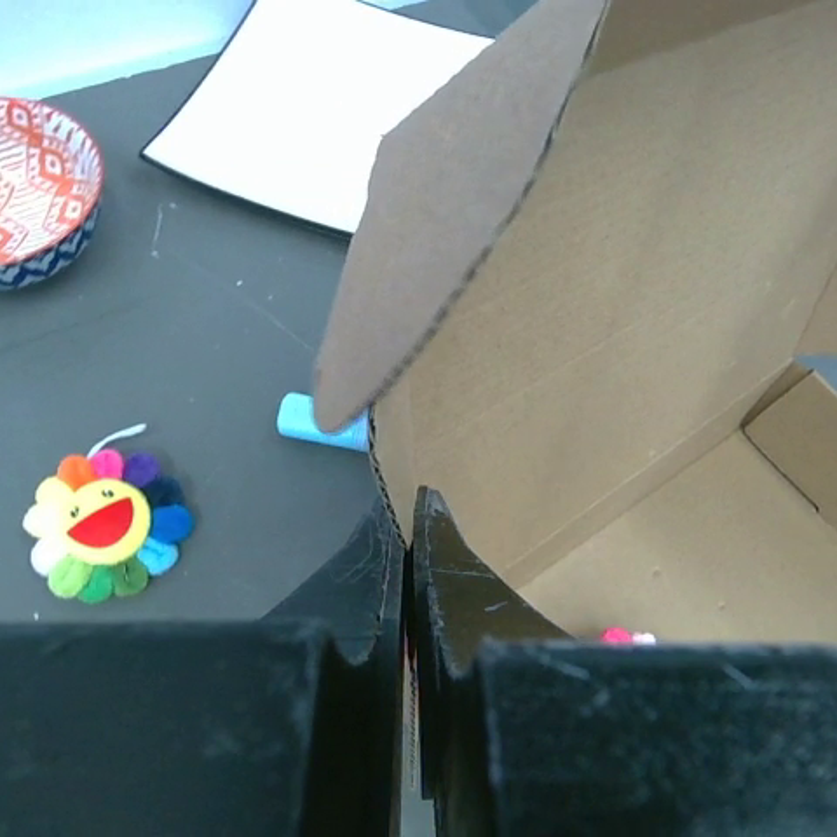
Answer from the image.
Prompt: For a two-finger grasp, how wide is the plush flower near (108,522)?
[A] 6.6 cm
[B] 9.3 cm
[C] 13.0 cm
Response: [A]

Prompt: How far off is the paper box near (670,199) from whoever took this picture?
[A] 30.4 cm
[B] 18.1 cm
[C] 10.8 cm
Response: [B]

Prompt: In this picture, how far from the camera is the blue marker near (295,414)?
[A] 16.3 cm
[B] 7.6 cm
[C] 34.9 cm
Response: [C]

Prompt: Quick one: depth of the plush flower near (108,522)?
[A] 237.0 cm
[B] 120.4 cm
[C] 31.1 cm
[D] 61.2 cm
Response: [C]

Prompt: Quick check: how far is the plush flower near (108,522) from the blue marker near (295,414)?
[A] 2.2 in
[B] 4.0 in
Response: [B]

